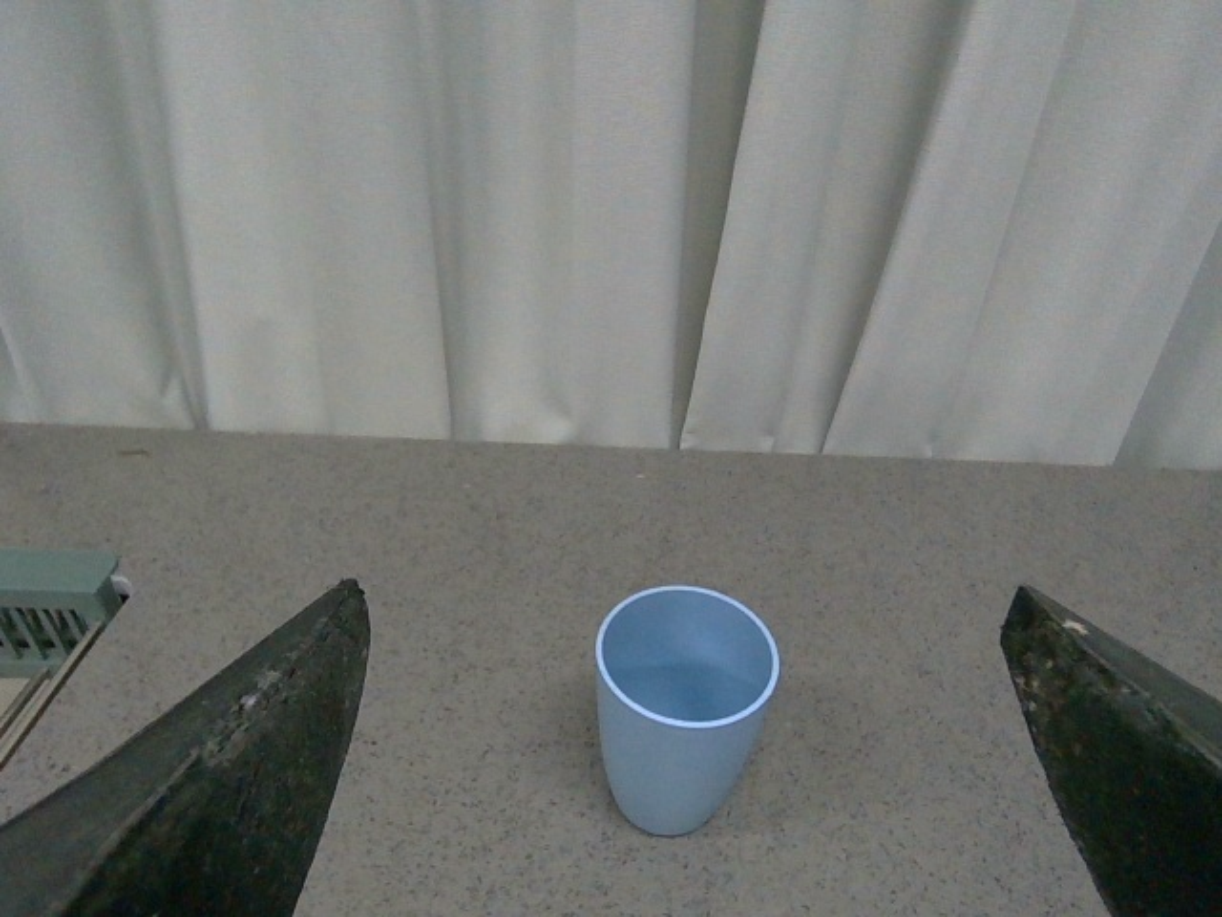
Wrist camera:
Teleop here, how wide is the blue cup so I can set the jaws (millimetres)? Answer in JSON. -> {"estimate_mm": 72}
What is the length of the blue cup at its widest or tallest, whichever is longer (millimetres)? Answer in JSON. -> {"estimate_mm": 117}
